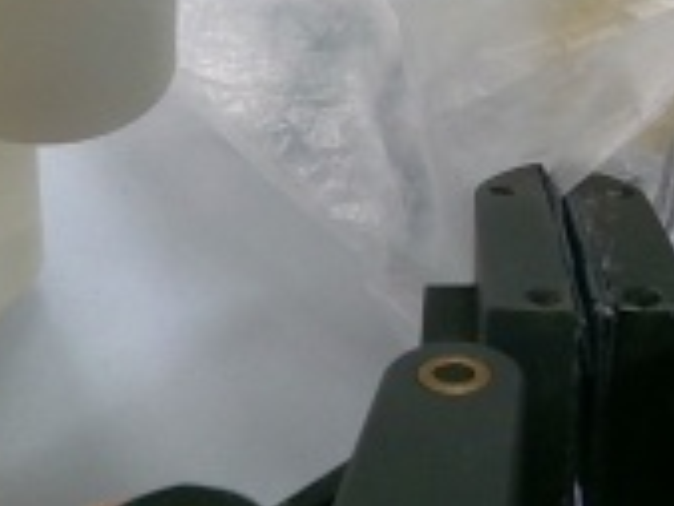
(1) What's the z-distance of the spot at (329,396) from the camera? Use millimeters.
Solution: 127
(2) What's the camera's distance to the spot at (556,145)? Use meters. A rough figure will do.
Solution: 0.12
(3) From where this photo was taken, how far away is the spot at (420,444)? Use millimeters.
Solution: 66
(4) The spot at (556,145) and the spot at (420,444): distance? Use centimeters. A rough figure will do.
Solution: 7
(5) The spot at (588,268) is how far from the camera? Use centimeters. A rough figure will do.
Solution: 9
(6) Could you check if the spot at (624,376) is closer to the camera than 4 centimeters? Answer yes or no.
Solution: No.
